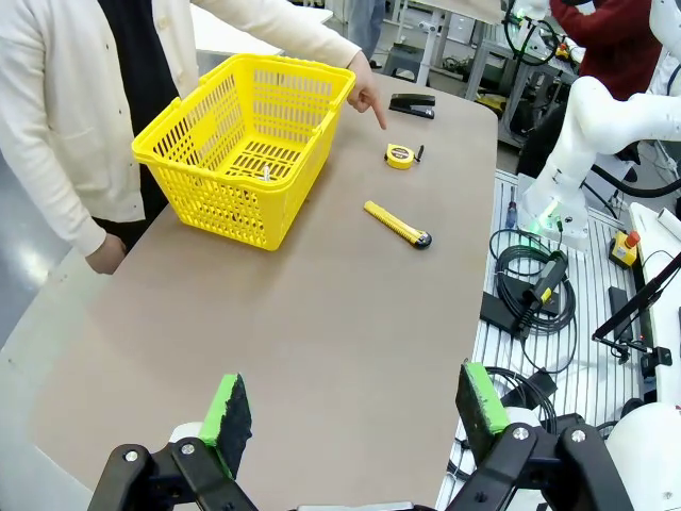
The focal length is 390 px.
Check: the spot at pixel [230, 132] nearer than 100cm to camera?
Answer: Yes
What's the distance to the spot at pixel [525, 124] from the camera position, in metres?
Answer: Maybe 2.335m.
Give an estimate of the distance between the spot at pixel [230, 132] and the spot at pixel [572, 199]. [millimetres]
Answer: Estimated: 849mm.
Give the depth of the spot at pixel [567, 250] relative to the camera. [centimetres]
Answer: 88.7cm.
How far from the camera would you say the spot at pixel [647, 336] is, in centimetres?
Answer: I'd say 74.1cm.
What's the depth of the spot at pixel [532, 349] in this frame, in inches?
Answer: 28.7in, roughly.
